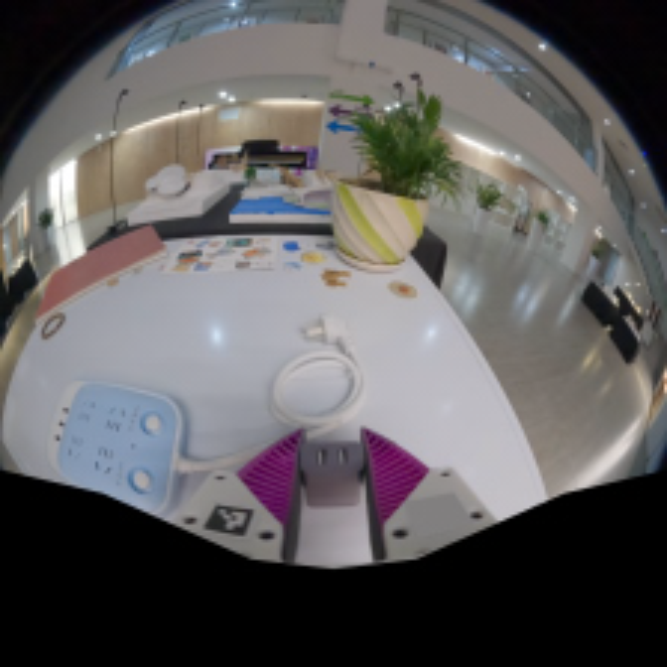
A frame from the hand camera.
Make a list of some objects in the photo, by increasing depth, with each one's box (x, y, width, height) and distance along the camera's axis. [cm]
- potted green plant: [334, 74, 128, 197], 36.8 cm
- round wooden coaster: [390, 280, 27, 18], 43.6 cm
- sticker sheet: [161, 238, 116, 36], 45.4 cm
- sticker sheet: [277, 235, 59, 36], 48.4 cm
- potted green plant: [473, 185, 30, 47], 389.5 cm
- potted green plant: [530, 208, 21, 39], 446.9 cm

